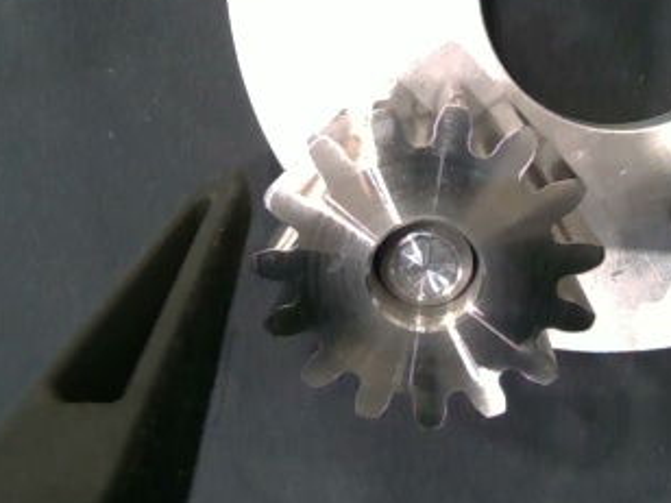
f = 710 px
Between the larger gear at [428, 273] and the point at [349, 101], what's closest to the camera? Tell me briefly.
Closer: the larger gear at [428, 273]
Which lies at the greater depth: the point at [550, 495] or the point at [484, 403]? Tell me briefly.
Probably the point at [550, 495].
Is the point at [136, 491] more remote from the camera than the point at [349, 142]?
no
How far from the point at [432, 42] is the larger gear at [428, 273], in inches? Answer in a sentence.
They're about 1.8 inches apart.
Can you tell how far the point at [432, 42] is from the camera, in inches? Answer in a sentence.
It's roughly 4.8 inches from the lens.
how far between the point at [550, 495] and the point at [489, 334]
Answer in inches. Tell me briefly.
Best guess: 2.9 inches.
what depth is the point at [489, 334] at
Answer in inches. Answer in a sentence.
It's 4.0 inches away.
